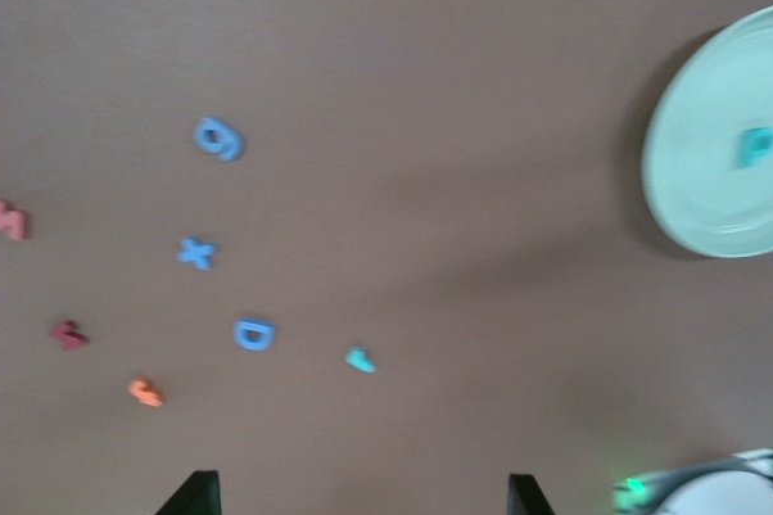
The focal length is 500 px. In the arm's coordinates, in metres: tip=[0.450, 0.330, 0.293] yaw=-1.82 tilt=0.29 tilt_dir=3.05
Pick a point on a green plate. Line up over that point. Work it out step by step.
Green plate: at (724, 149)
Spot straight below the gripper: (369, 240)
Gap right in the image ≈ 0.304 m
Gap up in the image ≈ 0.075 m
Image right, in the arm's axes = (cos(yaw), sin(yaw)) = (cos(-1.82), sin(-1.82)) = (-0.247, -0.969)
Image up, in the arm's axes = (-sin(yaw), cos(yaw)) = (0.969, -0.247)
Move = gap right × image right + gap up × image up = 0.304 × (-0.247, -0.969) + 0.075 × (0.969, -0.247) = (-0.002, -0.313) m
Target = tip + move = (0.450, 0.330) + (-0.002, -0.313) = (0.448, 0.017) m
Distance to move = √((-0.002)² + (-0.313)²) = 0.313 m
Lined up before moving (within 0.02 m)? 0.313 ≥ 0.02, so no
